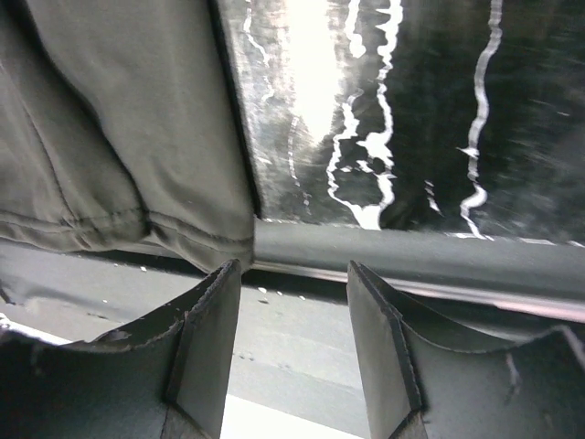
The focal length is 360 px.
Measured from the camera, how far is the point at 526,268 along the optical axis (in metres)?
0.122

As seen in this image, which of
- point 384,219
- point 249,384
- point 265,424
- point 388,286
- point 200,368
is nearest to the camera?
point 200,368

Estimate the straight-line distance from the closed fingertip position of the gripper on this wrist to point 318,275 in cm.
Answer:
2.1

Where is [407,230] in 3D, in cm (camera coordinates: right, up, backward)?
(4.1, -0.2, -13.1)

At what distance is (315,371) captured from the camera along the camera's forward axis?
207 mm

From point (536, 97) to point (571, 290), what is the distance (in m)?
0.069

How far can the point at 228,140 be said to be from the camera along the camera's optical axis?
14.0cm

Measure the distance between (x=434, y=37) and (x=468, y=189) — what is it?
4.7 centimetres

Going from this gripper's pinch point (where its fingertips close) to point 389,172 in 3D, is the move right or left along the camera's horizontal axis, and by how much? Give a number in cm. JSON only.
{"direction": "right", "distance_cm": 3.4}

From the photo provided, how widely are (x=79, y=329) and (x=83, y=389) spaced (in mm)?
326

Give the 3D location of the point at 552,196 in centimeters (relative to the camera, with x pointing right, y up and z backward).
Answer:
(7.6, 0.8, -10.5)

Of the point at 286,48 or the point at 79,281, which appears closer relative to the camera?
the point at 286,48

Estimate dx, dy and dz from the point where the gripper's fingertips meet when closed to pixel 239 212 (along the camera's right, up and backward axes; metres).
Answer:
(-0.023, 0.024, -0.006)

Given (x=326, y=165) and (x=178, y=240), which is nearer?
(x=326, y=165)

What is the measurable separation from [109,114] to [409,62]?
13.0 cm

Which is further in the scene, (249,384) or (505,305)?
(249,384)

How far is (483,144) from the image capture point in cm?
10.5

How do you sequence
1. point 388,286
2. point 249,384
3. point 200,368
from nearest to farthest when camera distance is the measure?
point 200,368 < point 388,286 < point 249,384

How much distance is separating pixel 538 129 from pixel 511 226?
3.2 centimetres

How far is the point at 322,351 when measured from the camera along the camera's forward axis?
7.59 inches

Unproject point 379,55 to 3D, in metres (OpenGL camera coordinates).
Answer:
(0.024, 0.048, -0.103)

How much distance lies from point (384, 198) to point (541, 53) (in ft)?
0.196

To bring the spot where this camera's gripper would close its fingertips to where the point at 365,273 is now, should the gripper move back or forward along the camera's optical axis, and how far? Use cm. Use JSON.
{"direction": "back", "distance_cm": 2.4}

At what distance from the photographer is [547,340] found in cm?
3.6

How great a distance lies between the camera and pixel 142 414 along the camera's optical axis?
6.1 cm

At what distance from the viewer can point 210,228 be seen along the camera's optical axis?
165 millimetres

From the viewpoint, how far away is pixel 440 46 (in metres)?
0.096
